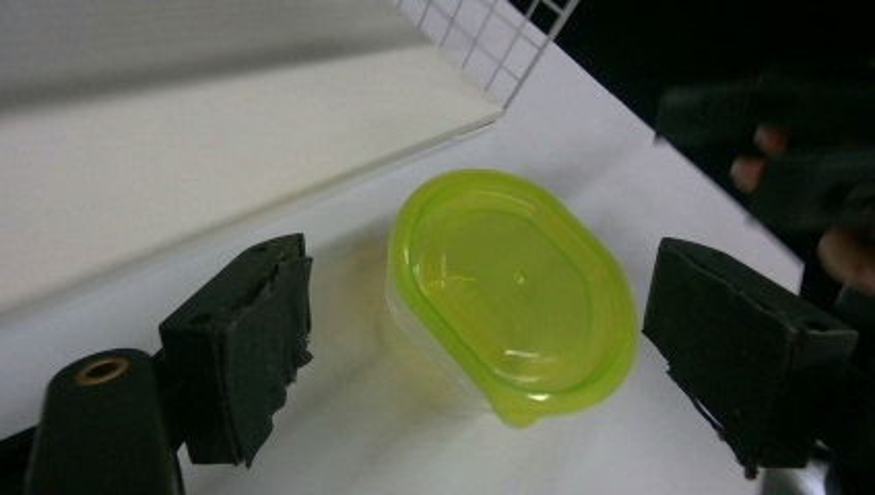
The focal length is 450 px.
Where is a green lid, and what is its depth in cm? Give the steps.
Position in the image: (508, 281)
Edges: (426, 184), (606, 395)
Size in the image = √((606 - 426)² + (395 - 184)²) = 277 px
True size ≈ 10.2 cm
Depth = focal length × true size / size in the image = 450 × 10.2 / 277 = 16.6 cm
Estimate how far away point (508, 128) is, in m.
0.349
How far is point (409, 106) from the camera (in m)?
0.287
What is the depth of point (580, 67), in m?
0.483
